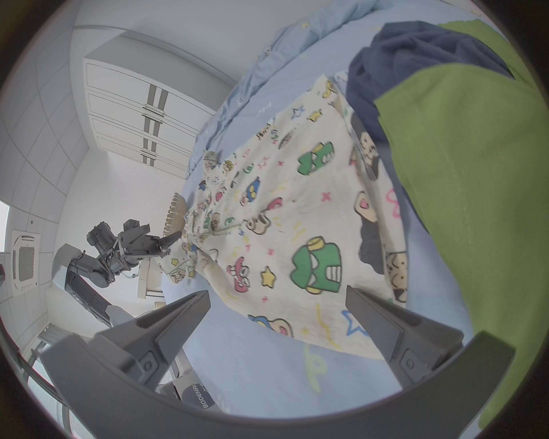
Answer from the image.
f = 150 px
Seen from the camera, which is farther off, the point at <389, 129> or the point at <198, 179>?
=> The point at <198, 179>
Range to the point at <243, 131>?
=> 37.7 cm
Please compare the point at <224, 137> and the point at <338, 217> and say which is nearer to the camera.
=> The point at <338, 217>
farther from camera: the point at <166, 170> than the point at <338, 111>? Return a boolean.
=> True
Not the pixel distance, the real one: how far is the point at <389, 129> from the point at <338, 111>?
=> 9.1 cm
